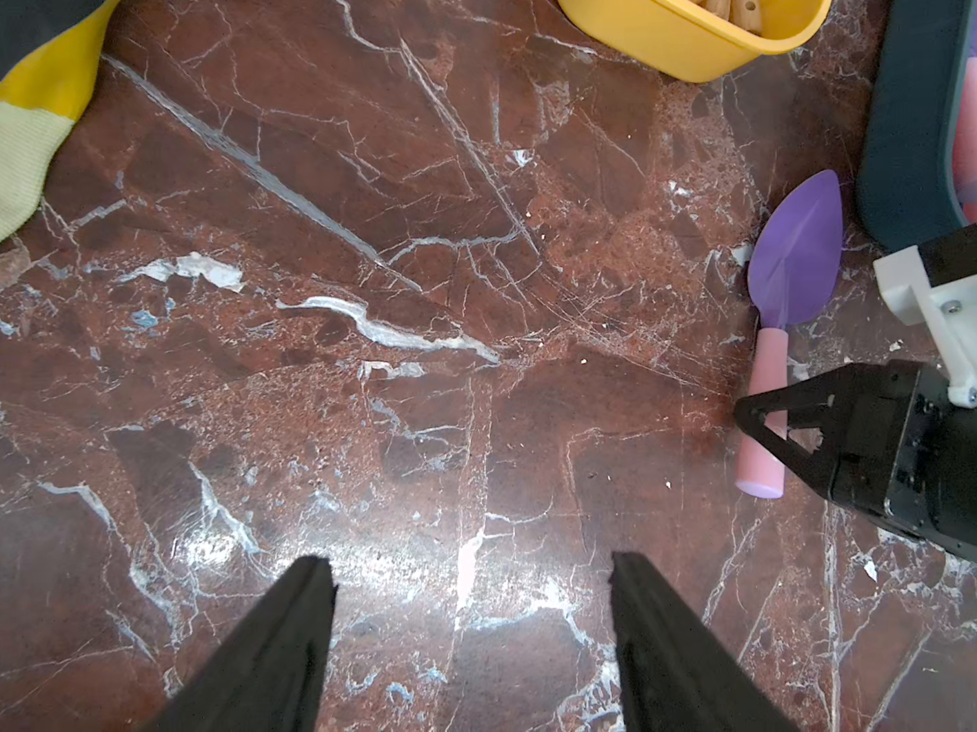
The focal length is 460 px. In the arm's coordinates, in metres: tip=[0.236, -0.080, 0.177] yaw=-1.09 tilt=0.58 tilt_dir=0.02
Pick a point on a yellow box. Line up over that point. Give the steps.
Yellow box: at (620, 6)
Spot straight below the gripper: (384, 429)
Error right in the picture ≈ 0.122 m
Error up in the picture ≈ 0.216 m
Picture right, in the arm's axes = (cos(yaw), sin(yaw)) = (cos(-1.09), sin(-1.09)) = (0.462, -0.887)
Picture up, in the arm's axes = (-sin(yaw), cos(yaw)) = (0.887, 0.462)
Move = error right * picture right + error up * picture up = 0.122 * (0.462, -0.887) + 0.216 * (0.887, 0.462) = (0.248, -0.008) m
New position = tip + move = (0.236, -0.080) + (0.248, -0.008) = (0.484, -0.088) m
Length of the move = sqrt(0.248^2 + (-0.008)^2) = 0.248 m
Lined up already (within 0.02 m)? 0.248 >= 0.02, so no
